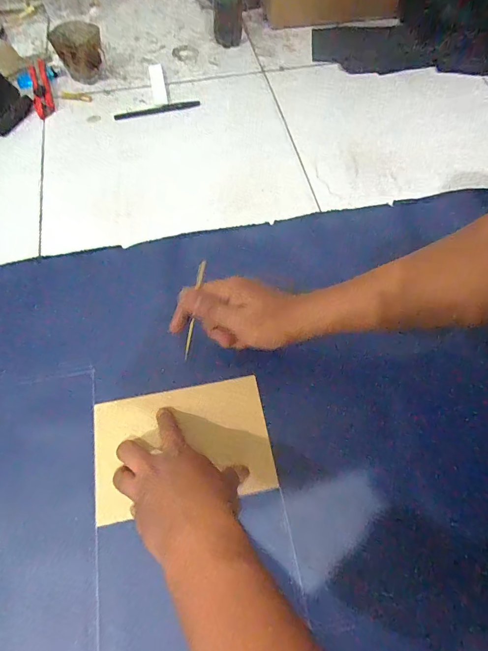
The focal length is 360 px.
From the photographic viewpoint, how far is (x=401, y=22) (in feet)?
2.49

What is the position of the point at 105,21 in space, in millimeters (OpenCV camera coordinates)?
(-280, -611, 728)

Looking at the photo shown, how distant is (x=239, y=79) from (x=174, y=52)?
0.488 feet

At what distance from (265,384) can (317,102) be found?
1.657 feet

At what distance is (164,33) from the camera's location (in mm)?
720

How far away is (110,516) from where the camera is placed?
35.5 cm

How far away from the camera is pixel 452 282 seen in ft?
1.04

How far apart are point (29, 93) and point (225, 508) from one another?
2.336 feet

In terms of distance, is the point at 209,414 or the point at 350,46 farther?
the point at 350,46

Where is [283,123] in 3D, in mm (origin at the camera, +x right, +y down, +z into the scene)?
(66, -339, 606)

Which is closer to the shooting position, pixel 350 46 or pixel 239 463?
pixel 239 463

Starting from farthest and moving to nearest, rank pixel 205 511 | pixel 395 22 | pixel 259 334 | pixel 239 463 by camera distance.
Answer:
pixel 395 22 → pixel 239 463 → pixel 259 334 → pixel 205 511

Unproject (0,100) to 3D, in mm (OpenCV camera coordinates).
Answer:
(-384, -355, 570)

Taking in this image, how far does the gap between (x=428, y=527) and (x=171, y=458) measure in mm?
267

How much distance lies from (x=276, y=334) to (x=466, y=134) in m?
0.58

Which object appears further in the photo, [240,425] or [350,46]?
[350,46]

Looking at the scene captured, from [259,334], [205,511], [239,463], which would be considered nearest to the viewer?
[205,511]

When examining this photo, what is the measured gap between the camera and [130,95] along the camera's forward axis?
635mm

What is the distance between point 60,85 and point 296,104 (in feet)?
1.37

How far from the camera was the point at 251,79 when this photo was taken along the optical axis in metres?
0.66

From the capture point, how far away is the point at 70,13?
2.352 feet

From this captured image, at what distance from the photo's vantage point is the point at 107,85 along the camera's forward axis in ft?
2.13

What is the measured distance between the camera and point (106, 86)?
2.125 ft
